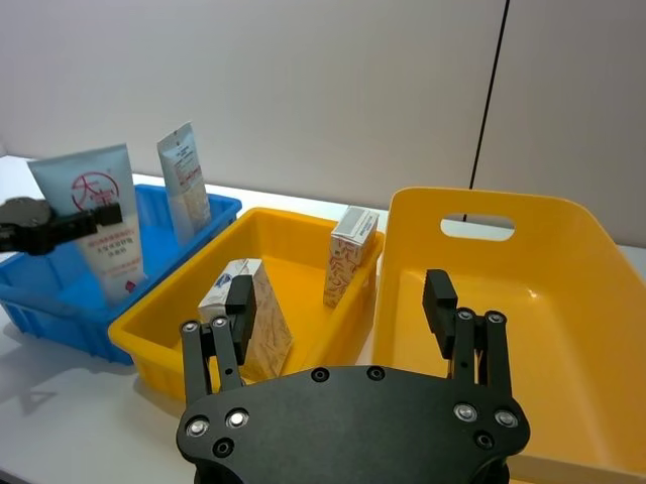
Operator: Where along the depth axis is the point at (270, 460), counting from the camera?
1) 3.9 inches
2) 7.8 inches
3) 31.7 inches
4) 15.7 inches
Robot: 1)
Operator: How far would I have to move to get from the point at (226, 67) to the point at (411, 255) in a straight line?
1) 23.1 inches
2) 15.8 inches
3) 33.6 inches
Robot: 2)
Operator: Please tell me the depth of the point at (628, 167) as seen from the camera.
1) 20.2 inches
2) 11.9 inches
Robot: 1)
